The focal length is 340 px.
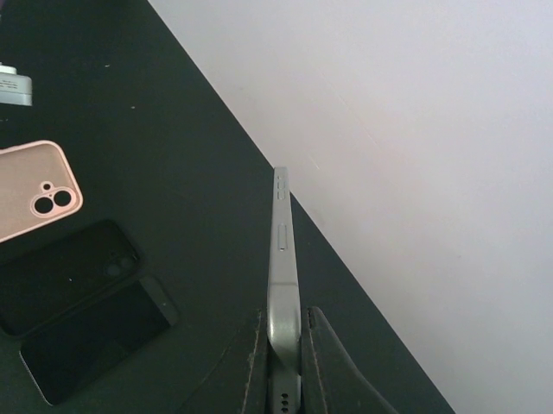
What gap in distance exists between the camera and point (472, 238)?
1.579 ft

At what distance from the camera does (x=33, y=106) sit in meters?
0.438

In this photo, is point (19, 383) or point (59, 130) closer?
point (19, 383)

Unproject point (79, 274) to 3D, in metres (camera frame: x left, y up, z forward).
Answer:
(0.215, -0.074, 0.372)

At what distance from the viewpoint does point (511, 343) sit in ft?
1.648

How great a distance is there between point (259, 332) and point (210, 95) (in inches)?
24.82

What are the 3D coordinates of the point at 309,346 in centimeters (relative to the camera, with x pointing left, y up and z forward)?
(-0.8, -2.8, 6.9)

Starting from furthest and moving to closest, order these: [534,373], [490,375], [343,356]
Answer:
[490,375]
[534,373]
[343,356]

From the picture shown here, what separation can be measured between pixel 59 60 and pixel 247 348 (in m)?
0.583

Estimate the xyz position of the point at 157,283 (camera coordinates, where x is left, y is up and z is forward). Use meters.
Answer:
(0.142, -0.093, 0.416)

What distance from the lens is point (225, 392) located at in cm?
5.4

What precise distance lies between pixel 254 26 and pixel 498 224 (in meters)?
0.482

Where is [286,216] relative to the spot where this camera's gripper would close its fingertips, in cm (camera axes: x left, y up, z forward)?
(-0.2, 3.0, 3.0)

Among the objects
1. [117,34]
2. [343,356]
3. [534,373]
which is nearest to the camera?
[343,356]

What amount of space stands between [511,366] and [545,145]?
34.3cm

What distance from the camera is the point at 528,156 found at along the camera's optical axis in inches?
16.01

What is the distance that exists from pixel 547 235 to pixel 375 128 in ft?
0.857

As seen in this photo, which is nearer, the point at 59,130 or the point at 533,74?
the point at 533,74

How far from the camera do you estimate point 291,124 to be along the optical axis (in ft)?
1.940

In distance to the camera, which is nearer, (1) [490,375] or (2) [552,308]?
(2) [552,308]

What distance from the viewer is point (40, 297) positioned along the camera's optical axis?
1.119ft

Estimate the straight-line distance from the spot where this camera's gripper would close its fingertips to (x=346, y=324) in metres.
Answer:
0.505

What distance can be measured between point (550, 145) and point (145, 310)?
20.09 inches

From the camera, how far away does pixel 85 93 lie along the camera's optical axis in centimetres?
49.3

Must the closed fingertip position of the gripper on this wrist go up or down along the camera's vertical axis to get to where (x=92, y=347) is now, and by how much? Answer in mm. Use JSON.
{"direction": "down", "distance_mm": 110}

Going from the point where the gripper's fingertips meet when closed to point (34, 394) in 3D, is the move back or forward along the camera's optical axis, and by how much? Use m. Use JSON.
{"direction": "forward", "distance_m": 0.212}

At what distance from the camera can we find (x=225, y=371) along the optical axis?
0.196 feet
